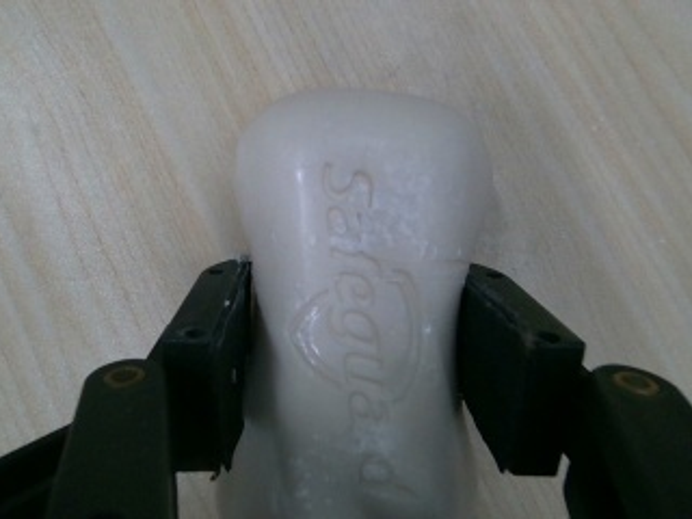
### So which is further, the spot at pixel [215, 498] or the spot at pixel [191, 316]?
spot at pixel [215, 498]

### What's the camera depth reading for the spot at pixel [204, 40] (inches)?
4.3

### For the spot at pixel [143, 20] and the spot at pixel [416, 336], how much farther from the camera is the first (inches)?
1.4

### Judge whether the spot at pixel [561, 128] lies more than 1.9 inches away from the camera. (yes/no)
yes

